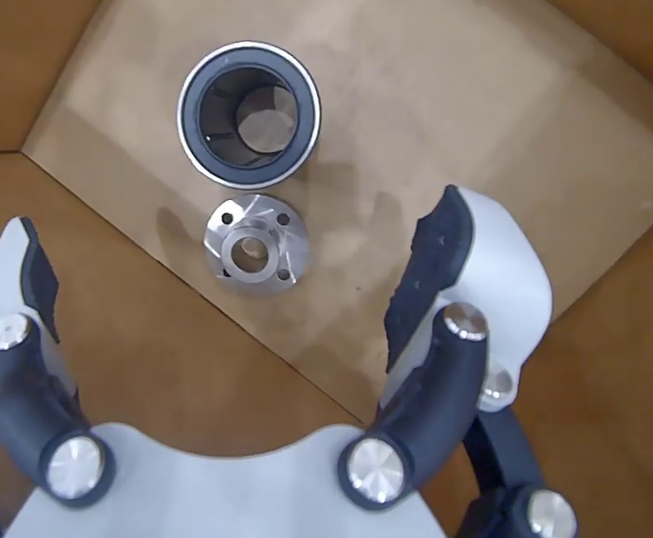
How far is point (x=522, y=120) from me, looking through this camera?
Answer: 0.192 m.
Estimate how far from the lens point (x=451, y=44) is.
Answer: 0.180 m.
hey which is further back, point (x=259, y=173) or point (x=224, y=324)
Answer: Point (x=224, y=324).
